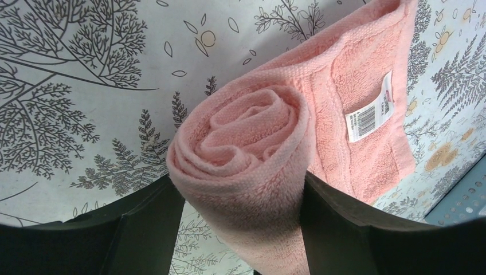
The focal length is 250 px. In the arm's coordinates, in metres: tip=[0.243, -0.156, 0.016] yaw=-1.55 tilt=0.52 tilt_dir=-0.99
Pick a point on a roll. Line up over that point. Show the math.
Roll: at (246, 132)
Where the gripper would land: (239, 172)
Error right in the image ≈ -0.005 m, after correcting for the viewing angle (in raw pixels, the point is right of the landing spot)
Error up in the image ≈ 0.041 m
Image right, in the arm's axes = (cos(yaw), sin(yaw)) = (cos(-1.55), sin(-1.55)) = (0.021, -1.000)
Image up, in the arm's axes = (-sin(yaw), cos(yaw)) = (1.000, 0.021)
Move = error right × image right + error up × image up = -0.005 × (0.021, -1.000) + 0.041 × (1.000, 0.021) = (0.041, 0.006) m
Target = tip + move = (0.243, -0.156) + (0.041, 0.006) = (0.284, -0.150) m
Length of the move = √(0.041² + 0.006²) = 0.041 m
Lined up already (within 0.02 m)? 0.041 ≥ 0.02, so no
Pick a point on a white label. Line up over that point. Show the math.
White label: at (369, 114)
Where the gripper would land: (239, 172)
Error right in the image ≈ 0.096 m
Error up in the image ≈ 0.019 m
Image right, in the arm's axes = (cos(yaw), sin(yaw)) = (cos(-1.55), sin(-1.55)) = (0.021, -1.000)
Image up, in the arm's axes = (-sin(yaw), cos(yaw)) = (1.000, 0.021)
Move = error right × image right + error up × image up = 0.096 × (0.021, -1.000) + 0.019 × (1.000, 0.021) = (0.021, -0.096) m
Target = tip + move = (0.243, -0.156) + (0.021, -0.096) = (0.264, -0.252) m
Length of the move = √(0.021² + (-0.096)²) = 0.098 m
Lined up already (within 0.02 m)? 0.098 ≥ 0.02, so no
